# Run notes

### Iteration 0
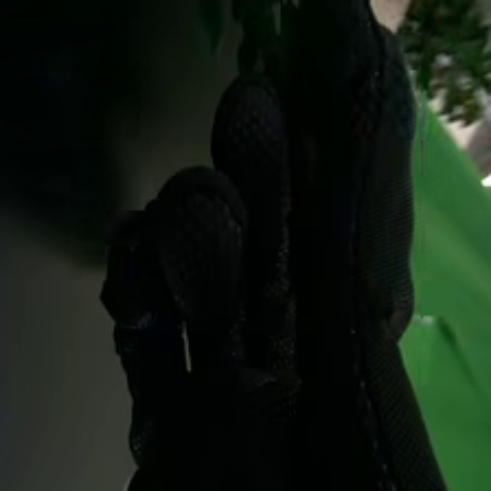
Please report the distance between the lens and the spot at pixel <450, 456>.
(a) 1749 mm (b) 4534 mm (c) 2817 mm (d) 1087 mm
(d)
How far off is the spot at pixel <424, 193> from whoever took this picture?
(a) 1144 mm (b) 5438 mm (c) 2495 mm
(a)

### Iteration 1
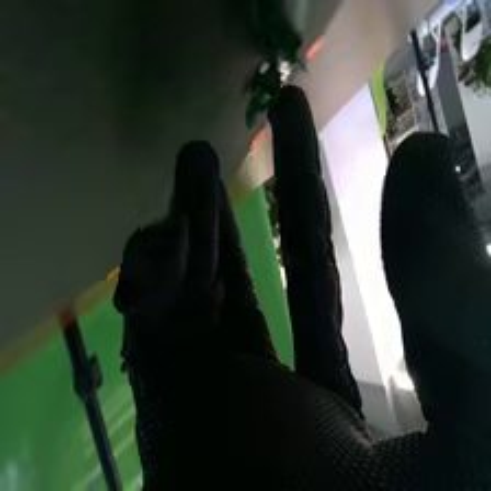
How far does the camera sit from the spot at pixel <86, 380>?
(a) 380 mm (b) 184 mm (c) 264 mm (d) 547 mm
(a)
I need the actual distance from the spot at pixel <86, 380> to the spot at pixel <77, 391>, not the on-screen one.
16 mm
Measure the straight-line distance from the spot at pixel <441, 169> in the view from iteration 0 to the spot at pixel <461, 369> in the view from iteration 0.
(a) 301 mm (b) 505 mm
(b)
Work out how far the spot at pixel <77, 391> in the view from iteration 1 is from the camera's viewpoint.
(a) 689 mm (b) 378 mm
(b)
